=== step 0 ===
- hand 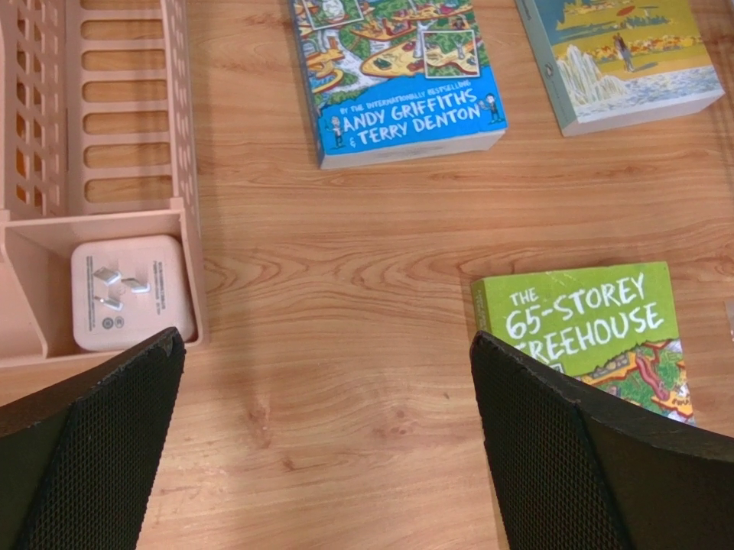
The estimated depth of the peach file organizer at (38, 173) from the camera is 10 inches.
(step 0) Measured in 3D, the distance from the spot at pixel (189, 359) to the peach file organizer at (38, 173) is 5 inches.
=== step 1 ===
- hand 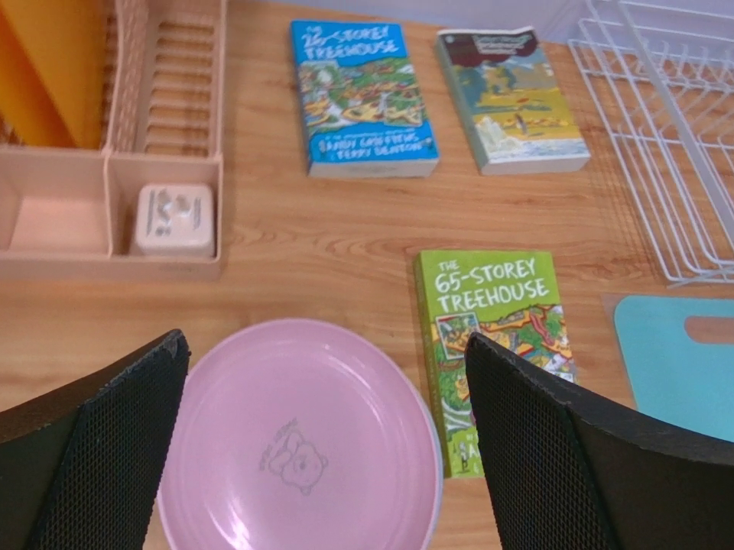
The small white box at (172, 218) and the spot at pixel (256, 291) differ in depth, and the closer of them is the small white box at (172, 218).
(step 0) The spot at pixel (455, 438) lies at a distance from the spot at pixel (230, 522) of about 6 inches.
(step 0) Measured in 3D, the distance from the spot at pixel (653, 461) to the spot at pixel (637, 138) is 16 inches.
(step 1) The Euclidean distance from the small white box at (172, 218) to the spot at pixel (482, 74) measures 16 inches.
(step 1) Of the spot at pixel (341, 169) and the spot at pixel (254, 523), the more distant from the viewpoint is the spot at pixel (341, 169).
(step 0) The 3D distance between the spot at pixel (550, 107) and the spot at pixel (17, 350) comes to 16 inches.
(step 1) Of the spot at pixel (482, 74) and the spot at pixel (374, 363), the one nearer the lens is the spot at pixel (374, 363).
